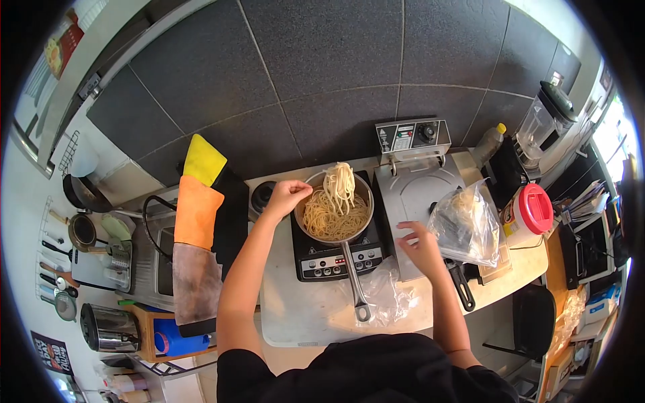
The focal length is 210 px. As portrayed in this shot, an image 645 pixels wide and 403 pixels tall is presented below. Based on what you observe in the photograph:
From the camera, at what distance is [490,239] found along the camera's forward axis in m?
0.364

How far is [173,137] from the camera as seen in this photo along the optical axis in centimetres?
48.1

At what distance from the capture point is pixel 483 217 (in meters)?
0.380

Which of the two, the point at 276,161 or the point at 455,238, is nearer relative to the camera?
the point at 455,238

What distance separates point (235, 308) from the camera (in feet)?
0.969

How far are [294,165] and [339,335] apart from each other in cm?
57.1

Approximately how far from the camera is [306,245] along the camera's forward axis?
0.619 meters

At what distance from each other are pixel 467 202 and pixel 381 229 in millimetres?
265

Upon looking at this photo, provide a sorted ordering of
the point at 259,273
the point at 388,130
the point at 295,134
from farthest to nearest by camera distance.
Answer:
1. the point at 295,134
2. the point at 388,130
3. the point at 259,273

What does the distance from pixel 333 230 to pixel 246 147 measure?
14.46 inches

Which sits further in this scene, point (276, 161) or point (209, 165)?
point (276, 161)

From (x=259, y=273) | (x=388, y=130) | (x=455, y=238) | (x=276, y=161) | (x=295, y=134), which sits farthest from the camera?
(x=276, y=161)

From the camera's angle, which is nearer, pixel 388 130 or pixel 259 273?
pixel 259 273

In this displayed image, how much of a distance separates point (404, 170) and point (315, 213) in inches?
11.61

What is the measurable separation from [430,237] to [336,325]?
39.7 centimetres

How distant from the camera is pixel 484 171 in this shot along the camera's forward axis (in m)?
0.666

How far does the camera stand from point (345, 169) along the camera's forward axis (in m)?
0.424

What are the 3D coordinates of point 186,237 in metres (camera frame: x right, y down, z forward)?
(-0.286, 0.068, 0.370)

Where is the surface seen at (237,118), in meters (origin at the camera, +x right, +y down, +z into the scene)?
(-0.217, -0.229, 0.474)

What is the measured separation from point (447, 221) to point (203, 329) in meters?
0.623

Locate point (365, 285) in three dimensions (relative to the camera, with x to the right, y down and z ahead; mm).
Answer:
(125, 220, 534)

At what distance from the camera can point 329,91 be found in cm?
44.1

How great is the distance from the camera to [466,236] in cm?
41.7
